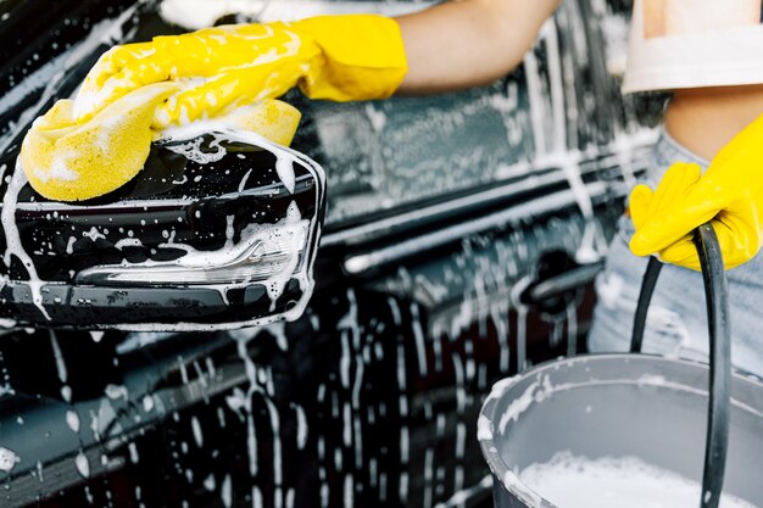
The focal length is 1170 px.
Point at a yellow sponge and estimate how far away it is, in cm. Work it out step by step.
Pixel: (121, 141)
Edges: (21, 161), (294, 107)
Size in pixels = sqrt((294 - 21)^2 + (161 - 107)^2) = 278 px
Physical size ≈ 20.0 cm
Distance = focal length * physical size / size in pixels = 1170 * 20.0 / 278 = 84.2 cm
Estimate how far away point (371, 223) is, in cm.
114.1
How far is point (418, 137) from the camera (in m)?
1.23
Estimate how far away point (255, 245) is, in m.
0.86
